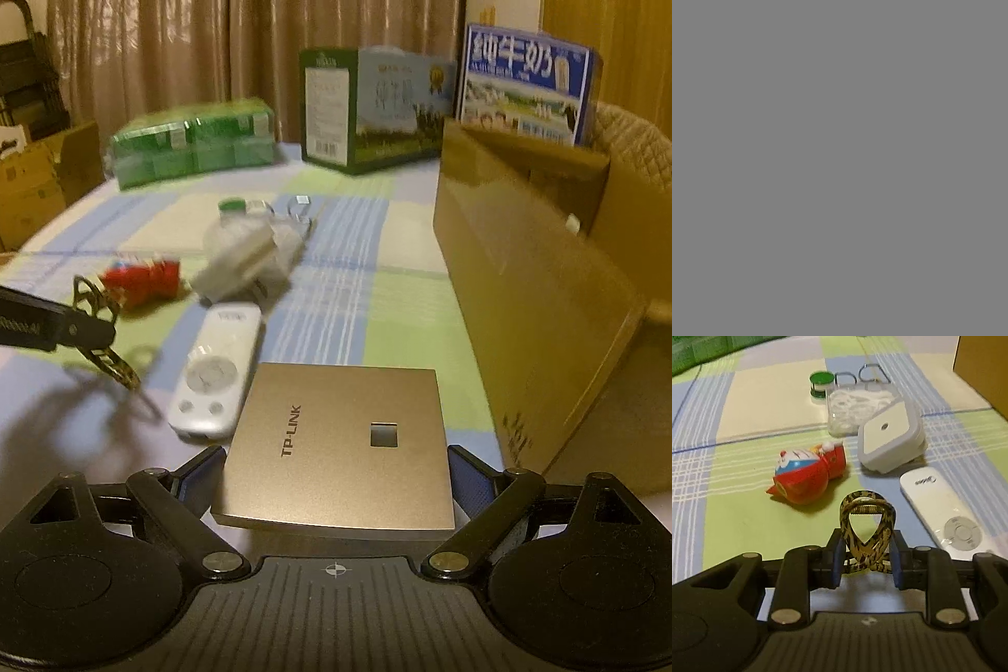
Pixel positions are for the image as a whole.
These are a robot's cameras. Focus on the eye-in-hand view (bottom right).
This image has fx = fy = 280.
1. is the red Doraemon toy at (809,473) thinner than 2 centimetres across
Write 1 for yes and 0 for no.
0
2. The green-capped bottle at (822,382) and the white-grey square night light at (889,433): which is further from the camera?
green-capped bottle
